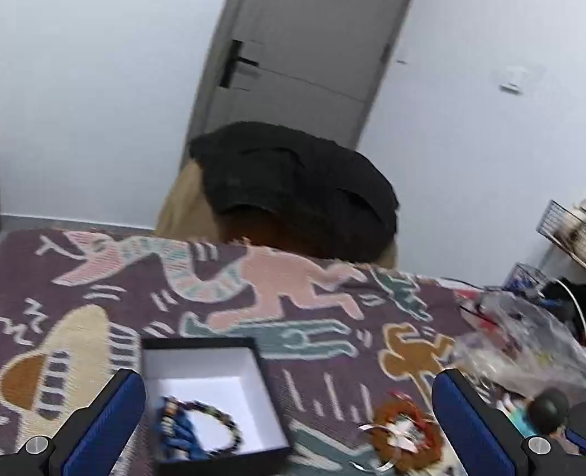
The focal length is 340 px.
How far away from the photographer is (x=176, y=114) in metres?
1.49

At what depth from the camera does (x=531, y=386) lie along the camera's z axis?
14.25 inches

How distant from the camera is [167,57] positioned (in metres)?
1.33

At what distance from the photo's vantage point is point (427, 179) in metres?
1.32

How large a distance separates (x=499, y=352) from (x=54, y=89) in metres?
1.82

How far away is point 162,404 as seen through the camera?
0.767ft

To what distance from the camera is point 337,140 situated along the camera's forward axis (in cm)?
180.7

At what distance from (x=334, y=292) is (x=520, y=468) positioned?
1.557ft

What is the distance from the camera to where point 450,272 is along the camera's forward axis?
114.8cm

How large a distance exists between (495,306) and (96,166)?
1.69m

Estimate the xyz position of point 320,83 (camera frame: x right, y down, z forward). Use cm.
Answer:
(13.7, -77.9, 160.9)

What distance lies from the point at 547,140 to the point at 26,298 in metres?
1.26

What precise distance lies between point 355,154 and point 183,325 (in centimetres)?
59.3

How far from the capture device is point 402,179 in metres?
1.46

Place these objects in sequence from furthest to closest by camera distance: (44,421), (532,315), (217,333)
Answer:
(532,315) > (217,333) > (44,421)

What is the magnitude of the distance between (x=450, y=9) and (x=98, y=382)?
1769mm

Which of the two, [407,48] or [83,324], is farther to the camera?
[407,48]

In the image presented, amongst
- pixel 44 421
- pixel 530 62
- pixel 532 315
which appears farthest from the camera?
pixel 530 62

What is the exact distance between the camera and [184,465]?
178 mm

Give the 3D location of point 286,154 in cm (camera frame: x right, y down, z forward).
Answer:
(-1.3, -17.2, 69.0)

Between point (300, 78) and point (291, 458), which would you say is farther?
point (300, 78)

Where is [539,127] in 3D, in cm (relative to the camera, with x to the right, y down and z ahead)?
(77.8, -37.1, 84.3)

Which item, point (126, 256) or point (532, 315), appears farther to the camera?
point (532, 315)
